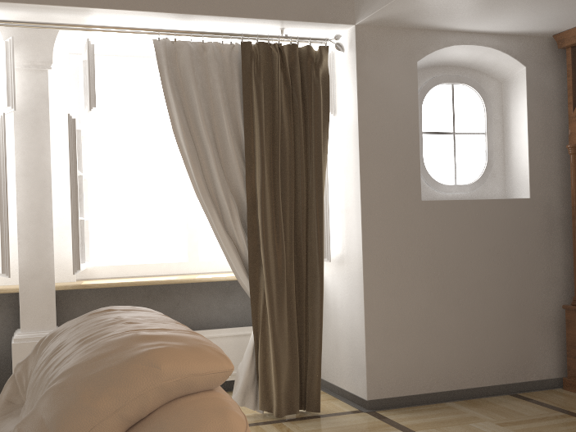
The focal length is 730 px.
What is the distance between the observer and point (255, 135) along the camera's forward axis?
4247 millimetres

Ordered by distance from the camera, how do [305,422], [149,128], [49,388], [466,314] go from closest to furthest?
[49,388]
[305,422]
[466,314]
[149,128]

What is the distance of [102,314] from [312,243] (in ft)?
8.14

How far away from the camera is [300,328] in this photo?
437 cm

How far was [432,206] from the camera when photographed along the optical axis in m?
4.52

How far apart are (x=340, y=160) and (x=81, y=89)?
1.75m

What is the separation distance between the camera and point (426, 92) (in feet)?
15.7

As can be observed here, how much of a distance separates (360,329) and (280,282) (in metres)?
0.60

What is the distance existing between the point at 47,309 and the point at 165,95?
4.69 ft

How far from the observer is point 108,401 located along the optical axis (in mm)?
1308

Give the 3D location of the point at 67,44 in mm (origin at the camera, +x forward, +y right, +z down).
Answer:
(4552, -1387, -1077)

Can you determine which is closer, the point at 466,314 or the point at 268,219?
the point at 268,219

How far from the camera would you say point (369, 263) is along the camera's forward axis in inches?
172

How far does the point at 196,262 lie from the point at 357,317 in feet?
4.10

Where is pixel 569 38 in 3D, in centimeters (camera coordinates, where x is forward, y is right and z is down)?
(467, 178, -112)

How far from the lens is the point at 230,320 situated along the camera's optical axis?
4.98 m

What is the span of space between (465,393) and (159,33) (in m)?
2.86

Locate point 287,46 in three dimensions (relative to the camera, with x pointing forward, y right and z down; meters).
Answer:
(4.33, -0.01, -1.00)

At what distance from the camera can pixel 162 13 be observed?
3.98 metres

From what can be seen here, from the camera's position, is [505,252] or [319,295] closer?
[319,295]

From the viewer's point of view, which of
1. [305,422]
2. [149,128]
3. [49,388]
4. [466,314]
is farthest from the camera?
[149,128]

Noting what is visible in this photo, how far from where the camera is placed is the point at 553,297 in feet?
15.8

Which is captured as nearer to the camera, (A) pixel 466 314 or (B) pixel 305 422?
(B) pixel 305 422
